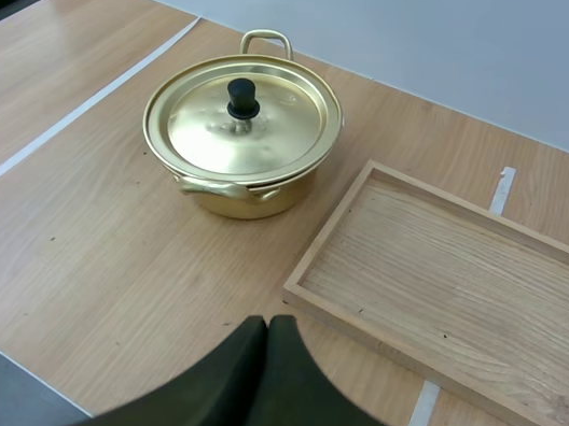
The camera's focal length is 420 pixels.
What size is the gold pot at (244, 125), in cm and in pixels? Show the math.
Actual span ≈ 16.5 cm
Opposite edges: (200, 63), (299, 199)
Span in pixels = √((299 - 200)² + (199 - 63)²) = 168 px
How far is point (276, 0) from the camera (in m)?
0.502
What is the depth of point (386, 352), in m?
0.312
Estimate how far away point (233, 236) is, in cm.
37.7
